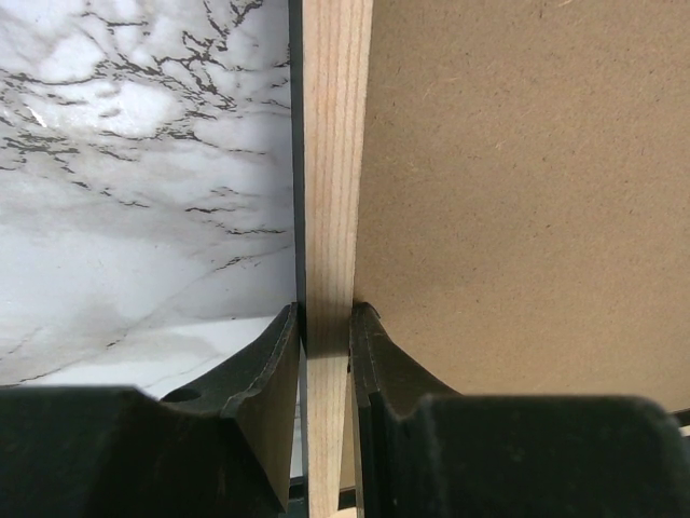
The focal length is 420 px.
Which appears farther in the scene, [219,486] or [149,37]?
[149,37]

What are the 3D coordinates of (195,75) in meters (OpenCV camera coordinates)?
(-0.037, -0.046, 0.102)

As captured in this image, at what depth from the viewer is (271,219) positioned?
0.429ft

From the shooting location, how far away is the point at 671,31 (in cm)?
12.1

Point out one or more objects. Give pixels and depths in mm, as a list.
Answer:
- panel (518, 162): 133 mm

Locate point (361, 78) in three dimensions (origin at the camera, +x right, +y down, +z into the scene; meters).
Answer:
(0.003, -0.045, 0.101)

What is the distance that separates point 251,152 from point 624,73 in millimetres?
112

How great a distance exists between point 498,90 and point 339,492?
0.185 metres

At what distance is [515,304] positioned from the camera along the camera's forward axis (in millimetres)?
171

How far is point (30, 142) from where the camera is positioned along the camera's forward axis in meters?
0.102

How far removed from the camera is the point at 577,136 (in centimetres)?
13.2

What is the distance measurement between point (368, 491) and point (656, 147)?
0.148 meters

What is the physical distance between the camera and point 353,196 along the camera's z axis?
11.4 cm

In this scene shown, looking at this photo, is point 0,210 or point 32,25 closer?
point 32,25

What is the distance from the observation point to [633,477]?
1.16 inches

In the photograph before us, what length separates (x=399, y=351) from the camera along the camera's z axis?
0.324 ft

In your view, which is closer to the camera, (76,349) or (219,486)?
(219,486)

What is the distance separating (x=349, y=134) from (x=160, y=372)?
0.114m
